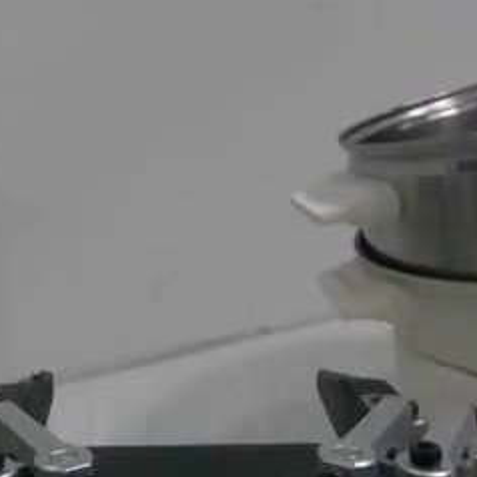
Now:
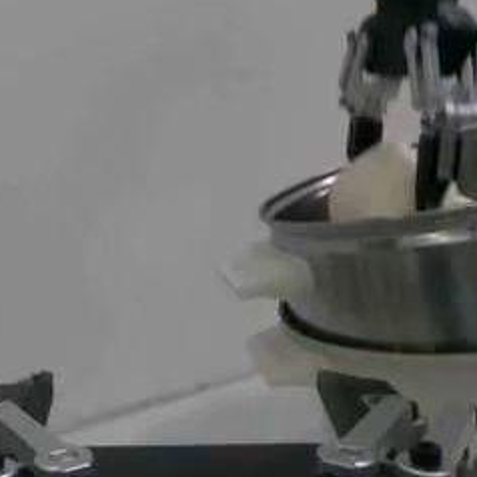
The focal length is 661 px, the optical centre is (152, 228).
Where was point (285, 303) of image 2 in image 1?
[362, 235]
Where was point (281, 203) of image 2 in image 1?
[359, 132]
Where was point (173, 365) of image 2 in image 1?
[233, 308]
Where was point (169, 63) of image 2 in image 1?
out of view
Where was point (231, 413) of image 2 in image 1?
[292, 358]
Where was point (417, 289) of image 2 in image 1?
out of view
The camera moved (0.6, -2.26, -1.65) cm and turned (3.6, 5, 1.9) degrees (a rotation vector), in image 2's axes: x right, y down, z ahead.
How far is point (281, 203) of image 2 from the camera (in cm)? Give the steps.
Match in image 1: (359, 132)
Lens distortion: small
Without the rotation = (359, 132) rotated by (-3.6, -5, -1.9) degrees = (293, 170)
Parallax in y = 170 - 203 = -33 px
Pixels from centre = 170 - 228 = -58 px
Depth = (focal length × move down - pixels from centre × move ahead) / parallax = (661 × (-2.26) - (-58) × (-1.65)) / (-33) = (-1493.86 - 95.7) / (-33) = -1589.56 / (-33) = 48.2 cm
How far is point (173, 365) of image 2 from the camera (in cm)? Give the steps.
Match in image 1: (233, 308)
Lens distortion: small
Without the rotation = (233, 308) rotated by (-3.6, -5, -1.9) degrees = (179, 348)
Parallax in y = 348 - 365 = -17 px
Pixels from centre = 348 - 228 = 120 px
Depth = (focal length × move down - pixels from centre × move ahead) / parallax = (661 × (-2.26) - 120 × (-1.65)) / (-17) = (-1493.86 - (-198)) / (-17) = -1295.86 / (-17) = 76.2 cm
